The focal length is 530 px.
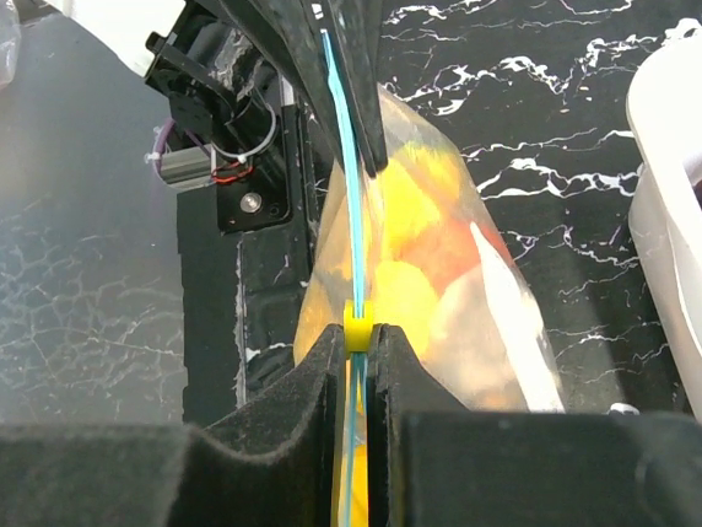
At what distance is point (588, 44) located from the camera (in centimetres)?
47.3

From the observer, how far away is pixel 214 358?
457mm

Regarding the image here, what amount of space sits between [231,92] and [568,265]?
0.293 metres

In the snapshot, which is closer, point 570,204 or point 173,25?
point 173,25

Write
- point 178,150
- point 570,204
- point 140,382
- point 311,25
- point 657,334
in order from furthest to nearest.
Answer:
point 178,150
point 140,382
point 570,204
point 657,334
point 311,25

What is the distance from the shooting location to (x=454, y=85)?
1.618 feet

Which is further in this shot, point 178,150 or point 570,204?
point 178,150

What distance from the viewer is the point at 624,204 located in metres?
0.414

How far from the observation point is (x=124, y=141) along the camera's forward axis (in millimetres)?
572

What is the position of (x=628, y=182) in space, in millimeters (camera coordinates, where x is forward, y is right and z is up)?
(419, 228, 66)

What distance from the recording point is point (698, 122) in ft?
1.064

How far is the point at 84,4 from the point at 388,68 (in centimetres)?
26.2

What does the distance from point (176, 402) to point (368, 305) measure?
0.358 metres

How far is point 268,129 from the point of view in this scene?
19.61 inches

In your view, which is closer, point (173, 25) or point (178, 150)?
point (173, 25)

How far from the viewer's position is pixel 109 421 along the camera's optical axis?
18.24 inches

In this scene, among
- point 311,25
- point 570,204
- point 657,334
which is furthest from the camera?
point 570,204

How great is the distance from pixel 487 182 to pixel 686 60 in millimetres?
184

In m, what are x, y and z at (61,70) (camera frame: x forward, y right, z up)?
(0.635, -0.329, 0.221)

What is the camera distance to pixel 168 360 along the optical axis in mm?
468

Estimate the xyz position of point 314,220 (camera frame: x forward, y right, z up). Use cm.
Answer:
(48.3, -3.1, 3.8)

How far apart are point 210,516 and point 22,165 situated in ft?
2.183

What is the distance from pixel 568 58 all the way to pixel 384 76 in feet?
0.562
